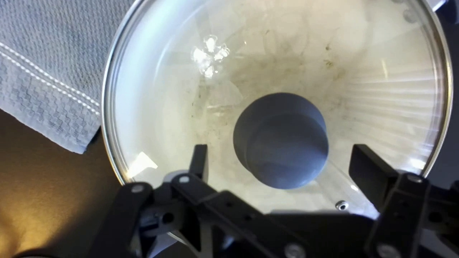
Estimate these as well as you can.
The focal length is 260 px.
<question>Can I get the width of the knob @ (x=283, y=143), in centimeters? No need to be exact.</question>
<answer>I'd put it at 6 centimeters.</answer>
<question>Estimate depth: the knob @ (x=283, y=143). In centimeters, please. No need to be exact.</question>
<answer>Somewhere near 16 centimeters.</answer>
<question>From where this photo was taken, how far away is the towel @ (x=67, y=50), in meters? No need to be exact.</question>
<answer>Somewhere near 0.26 meters.</answer>
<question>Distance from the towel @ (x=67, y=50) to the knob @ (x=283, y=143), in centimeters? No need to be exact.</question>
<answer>Somewhere around 23 centimeters.</answer>
